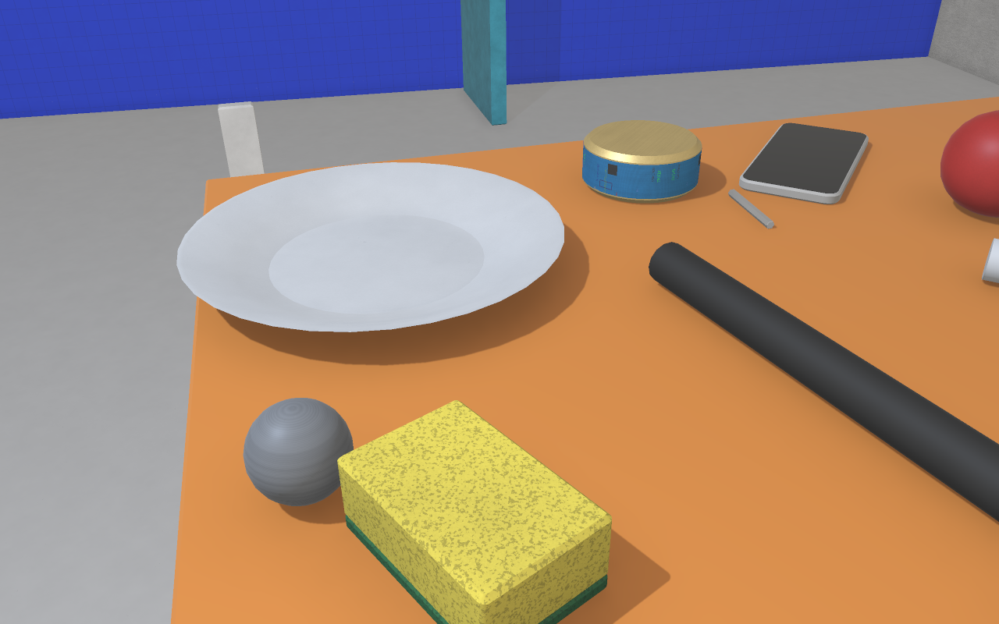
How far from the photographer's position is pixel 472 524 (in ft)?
0.931

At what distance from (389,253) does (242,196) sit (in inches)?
4.49

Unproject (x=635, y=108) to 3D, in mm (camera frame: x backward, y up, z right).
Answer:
(-3120, 750, 502)

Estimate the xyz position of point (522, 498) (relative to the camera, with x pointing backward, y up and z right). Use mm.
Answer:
(-294, -65, 8)

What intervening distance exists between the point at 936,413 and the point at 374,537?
0.233 meters

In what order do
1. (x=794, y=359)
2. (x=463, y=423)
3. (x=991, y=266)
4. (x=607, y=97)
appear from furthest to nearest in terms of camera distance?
(x=607, y=97)
(x=991, y=266)
(x=794, y=359)
(x=463, y=423)

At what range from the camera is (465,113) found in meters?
3.096

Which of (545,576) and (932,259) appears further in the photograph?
(932,259)

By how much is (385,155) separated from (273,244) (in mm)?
2258

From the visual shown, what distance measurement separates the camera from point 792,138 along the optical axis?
2.243 feet

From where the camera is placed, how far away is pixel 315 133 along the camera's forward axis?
115.12 inches

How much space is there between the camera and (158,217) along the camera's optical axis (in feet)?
7.681

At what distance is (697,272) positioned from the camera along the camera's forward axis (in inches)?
18.03

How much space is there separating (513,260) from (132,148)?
2674 mm

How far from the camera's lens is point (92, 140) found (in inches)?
114.03

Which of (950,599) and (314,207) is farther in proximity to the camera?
(314,207)

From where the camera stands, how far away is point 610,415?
391 mm
